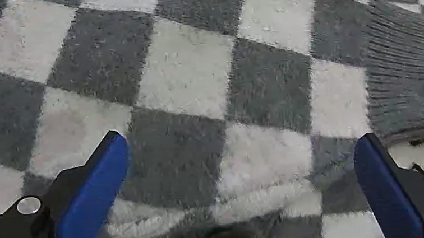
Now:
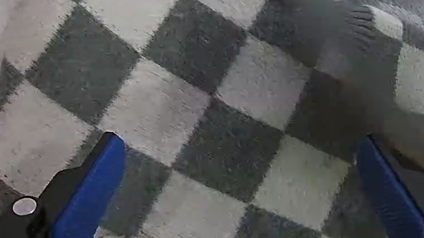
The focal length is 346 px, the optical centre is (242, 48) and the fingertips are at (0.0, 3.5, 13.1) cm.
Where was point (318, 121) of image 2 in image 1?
[83, 64]
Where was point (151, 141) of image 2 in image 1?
out of view
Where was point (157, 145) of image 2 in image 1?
out of view
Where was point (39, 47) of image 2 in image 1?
out of view
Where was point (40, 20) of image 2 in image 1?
out of view
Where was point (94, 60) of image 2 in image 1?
out of view
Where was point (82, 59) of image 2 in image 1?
out of view
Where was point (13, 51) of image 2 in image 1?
out of view
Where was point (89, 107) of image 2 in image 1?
out of view
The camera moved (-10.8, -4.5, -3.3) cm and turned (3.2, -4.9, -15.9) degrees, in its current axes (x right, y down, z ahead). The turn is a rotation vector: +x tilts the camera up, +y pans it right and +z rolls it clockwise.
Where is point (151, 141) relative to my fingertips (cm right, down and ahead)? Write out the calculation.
Same point in image 1: out of view, so can't triangulate
Estimated depth ≈ 16.8 cm
Right of the camera ≈ -4.7 cm
Down from the camera ≈ 4.7 cm
Offset = (right, down, depth) − fingertips = (-4.7, 4.7, 16.8) − (0.0, 3.5, 13.1) = (-4.7, 1.2, 3.7) cm
Would the fingertips close on that exact spot? no
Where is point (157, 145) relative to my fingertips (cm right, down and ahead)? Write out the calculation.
Same point in image 1: out of view, so can't triangulate
Estimated depth ≈ 16.9 cm
Right of the camera ≈ -4.4 cm
Down from the camera ≈ 5.0 cm
Offset = (right, down, depth) − fingertips = (-4.4, 5.0, 16.9) − (0.0, 3.5, 13.1) = (-4.4, 1.5, 3.8) cm
Would the fingertips close on that exact spot? no
